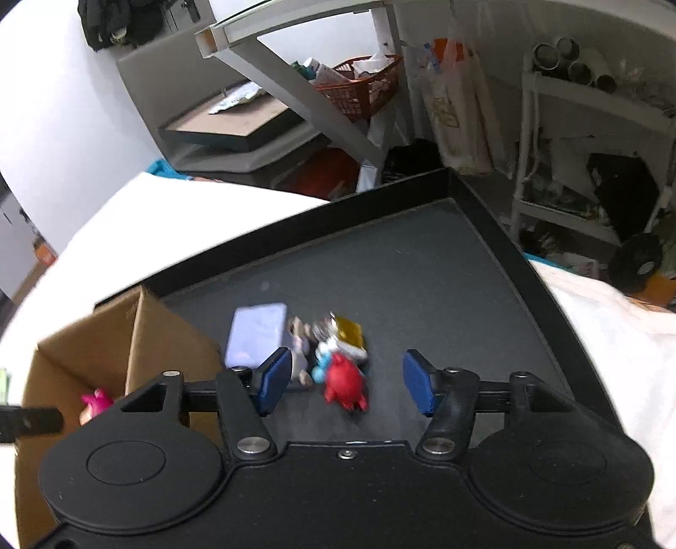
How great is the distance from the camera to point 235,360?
170mm

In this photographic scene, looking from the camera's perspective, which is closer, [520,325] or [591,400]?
[591,400]

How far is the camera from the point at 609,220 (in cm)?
39.5

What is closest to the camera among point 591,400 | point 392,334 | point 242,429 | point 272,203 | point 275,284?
point 242,429

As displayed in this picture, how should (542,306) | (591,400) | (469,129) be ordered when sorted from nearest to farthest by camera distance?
(591,400), (542,306), (469,129)

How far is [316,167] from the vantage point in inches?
25.31

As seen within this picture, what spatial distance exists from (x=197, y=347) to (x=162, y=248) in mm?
241

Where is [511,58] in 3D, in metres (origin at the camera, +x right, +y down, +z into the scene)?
(0.319, -0.429, 0.439)

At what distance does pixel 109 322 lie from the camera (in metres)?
0.16

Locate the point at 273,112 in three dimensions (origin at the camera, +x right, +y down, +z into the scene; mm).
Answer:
(-167, -370, 619)

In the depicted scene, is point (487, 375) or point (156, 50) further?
point (156, 50)

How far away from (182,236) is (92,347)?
21.5 cm

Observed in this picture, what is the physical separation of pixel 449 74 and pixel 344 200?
0.35 meters

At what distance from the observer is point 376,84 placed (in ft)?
1.52

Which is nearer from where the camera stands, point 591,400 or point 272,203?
point 591,400

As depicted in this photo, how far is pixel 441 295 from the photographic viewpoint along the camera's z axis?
0.21m

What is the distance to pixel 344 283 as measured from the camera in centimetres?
23.9

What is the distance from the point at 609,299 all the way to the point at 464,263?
11.5cm

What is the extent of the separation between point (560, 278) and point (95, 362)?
344 mm

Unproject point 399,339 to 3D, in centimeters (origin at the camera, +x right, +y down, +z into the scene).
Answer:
(3.3, 4.0, 20.0)

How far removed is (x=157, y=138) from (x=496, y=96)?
2.561 ft

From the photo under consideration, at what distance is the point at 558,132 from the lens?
0.50 metres

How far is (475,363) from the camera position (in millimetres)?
176
